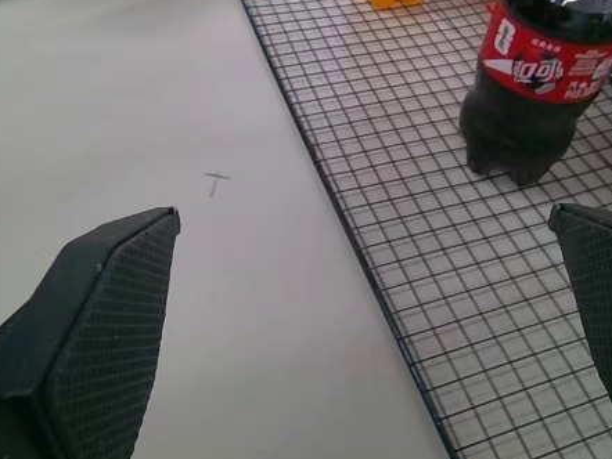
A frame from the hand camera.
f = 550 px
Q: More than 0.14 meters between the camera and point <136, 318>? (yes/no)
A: no
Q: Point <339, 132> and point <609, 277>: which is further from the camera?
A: point <339, 132>
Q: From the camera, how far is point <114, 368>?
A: 0.072 meters
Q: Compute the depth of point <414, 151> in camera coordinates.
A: 0.316 meters
